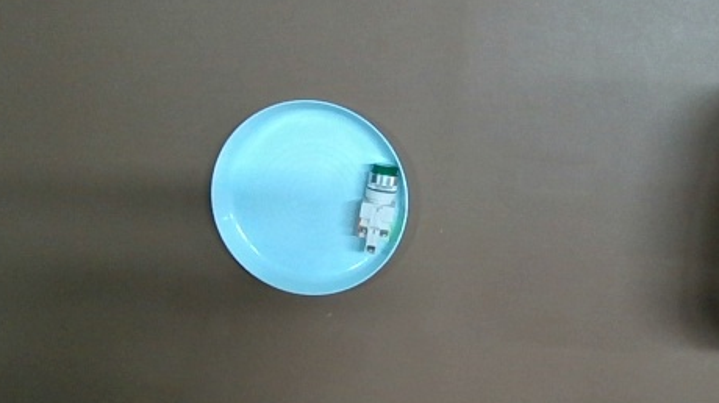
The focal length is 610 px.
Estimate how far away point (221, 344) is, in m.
0.62
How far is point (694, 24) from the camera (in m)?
0.54
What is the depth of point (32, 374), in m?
0.63
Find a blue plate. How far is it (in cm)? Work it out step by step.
Pixel: (291, 169)
Endpoints: (211, 197), (407, 197)
Size in the image = 407 - 211 = 196 px
Actual size: about 18.6 cm
Distance = focal length * actual size / size in the image = 610 * 18.6 / 196 = 57.9 cm
